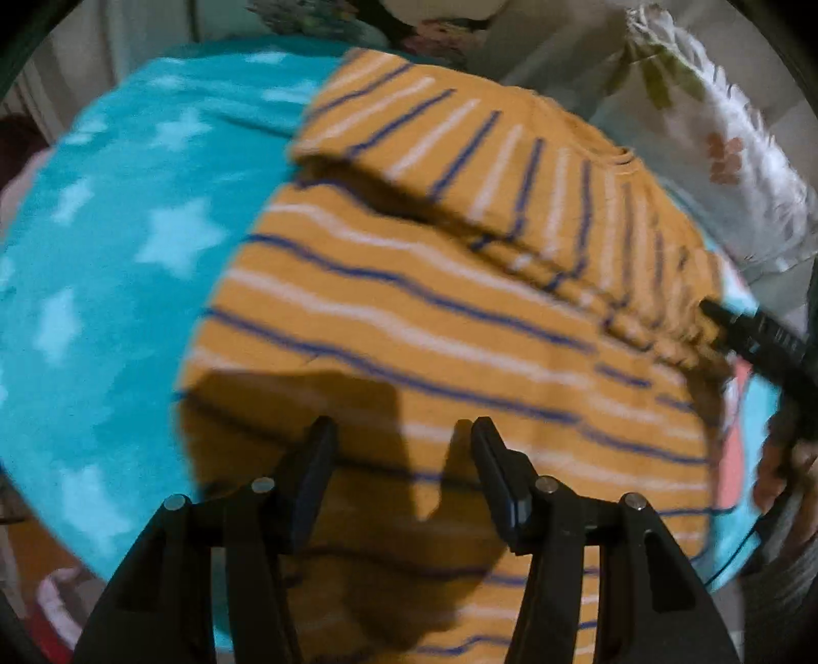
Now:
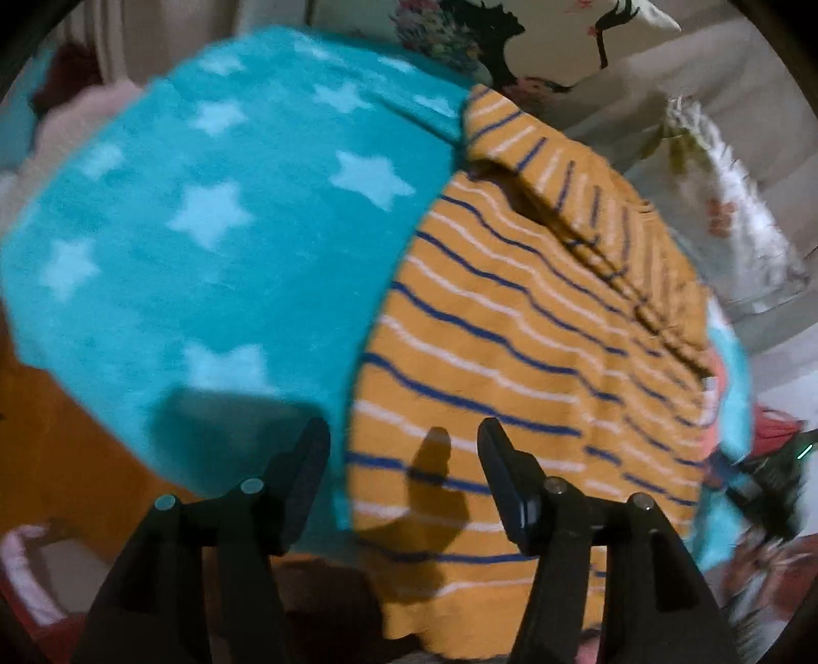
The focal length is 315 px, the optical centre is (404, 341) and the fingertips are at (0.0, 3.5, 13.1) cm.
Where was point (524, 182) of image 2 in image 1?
[368, 171]
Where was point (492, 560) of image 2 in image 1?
out of view
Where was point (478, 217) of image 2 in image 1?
[296, 251]
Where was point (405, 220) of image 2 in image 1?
[206, 286]
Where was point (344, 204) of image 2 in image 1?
[147, 285]
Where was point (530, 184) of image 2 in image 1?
[378, 170]
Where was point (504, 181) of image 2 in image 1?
[347, 175]
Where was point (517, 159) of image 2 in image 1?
[357, 139]
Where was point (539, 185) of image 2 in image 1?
[396, 167]
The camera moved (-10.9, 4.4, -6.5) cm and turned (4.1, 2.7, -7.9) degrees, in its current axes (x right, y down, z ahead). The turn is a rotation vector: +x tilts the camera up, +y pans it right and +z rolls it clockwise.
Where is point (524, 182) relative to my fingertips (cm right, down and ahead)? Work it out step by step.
Same point in image 1: (368, 171)
Lens distortion: too large to triangulate
Estimated depth ≈ 21.4 cm
Right of the camera ≈ 9.5 cm
Down from the camera ≈ -12.6 cm
From the fingertips = (right, down, depth) - fingertips = (9.5, -12.6, 21.4) - (0.0, 3.5, 13.1) = (9.5, -16.1, 8.3) cm
Between the fingers? no
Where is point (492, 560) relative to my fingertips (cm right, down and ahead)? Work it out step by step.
Same point in image 1: out of view, so can't triangulate
Estimated depth ≈ 11.9 cm
Right of the camera ≈ 4.2 cm
Down from the camera ≈ 10.4 cm
From the fingertips = (right, down, depth) - fingertips = (4.2, 10.4, 11.9) - (0.0, 3.5, 13.1) = (4.2, 6.9, -1.2) cm
Between the fingers? no
